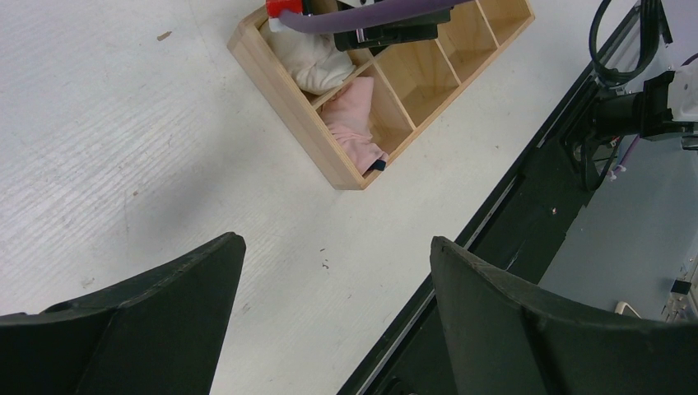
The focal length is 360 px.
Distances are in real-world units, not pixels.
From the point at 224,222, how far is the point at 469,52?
317 millimetres

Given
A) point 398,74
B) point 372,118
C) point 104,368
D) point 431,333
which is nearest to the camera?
point 104,368

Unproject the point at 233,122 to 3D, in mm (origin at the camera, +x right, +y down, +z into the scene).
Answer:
(-97, -68, 302)

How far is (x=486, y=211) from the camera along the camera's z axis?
0.465 meters

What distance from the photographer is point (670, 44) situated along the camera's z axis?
0.690 metres

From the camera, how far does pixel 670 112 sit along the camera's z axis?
450 mm

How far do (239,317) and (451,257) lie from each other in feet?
0.809

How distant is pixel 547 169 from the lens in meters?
0.517

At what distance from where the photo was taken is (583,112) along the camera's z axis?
1.797 ft

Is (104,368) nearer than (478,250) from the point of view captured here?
Yes

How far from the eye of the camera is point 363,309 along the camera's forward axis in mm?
374

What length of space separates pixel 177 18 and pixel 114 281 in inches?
8.24

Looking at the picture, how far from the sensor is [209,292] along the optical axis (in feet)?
0.379

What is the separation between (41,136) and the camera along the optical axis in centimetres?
24.1

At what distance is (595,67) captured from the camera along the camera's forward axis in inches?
21.97

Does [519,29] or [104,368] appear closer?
[104,368]

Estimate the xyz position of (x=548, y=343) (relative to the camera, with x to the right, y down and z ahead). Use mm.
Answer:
(35, 24, 61)

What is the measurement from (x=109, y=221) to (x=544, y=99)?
548 mm

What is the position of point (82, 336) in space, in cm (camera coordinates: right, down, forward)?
(-4.6, 2.3, 6.1)

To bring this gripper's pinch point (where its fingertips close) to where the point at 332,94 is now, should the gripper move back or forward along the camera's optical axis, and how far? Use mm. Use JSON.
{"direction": "forward", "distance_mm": 142}

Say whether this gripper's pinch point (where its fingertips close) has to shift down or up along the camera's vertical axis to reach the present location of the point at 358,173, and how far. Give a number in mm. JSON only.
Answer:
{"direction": "up", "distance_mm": 41}

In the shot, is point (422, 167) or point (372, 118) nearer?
point (372, 118)

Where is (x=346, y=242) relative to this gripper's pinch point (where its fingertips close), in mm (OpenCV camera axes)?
(5, 24, 212)

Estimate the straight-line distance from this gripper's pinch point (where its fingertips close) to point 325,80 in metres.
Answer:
0.178

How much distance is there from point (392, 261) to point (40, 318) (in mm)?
346

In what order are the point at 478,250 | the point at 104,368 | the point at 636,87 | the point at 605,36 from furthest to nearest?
the point at 636,87, the point at 605,36, the point at 478,250, the point at 104,368

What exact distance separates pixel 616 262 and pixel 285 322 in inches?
24.09
